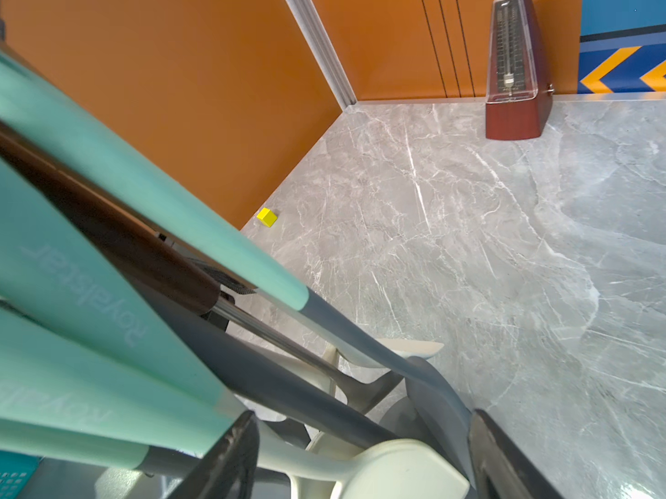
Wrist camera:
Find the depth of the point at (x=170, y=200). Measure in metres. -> 0.099 metres
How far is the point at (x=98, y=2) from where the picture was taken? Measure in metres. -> 0.598 metres
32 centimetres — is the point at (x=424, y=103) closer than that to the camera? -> No
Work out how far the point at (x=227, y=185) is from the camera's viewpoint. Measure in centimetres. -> 82.8 centimetres
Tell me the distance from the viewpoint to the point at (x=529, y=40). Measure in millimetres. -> 422 millimetres
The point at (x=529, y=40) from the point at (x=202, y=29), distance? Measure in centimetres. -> 65.3 centimetres
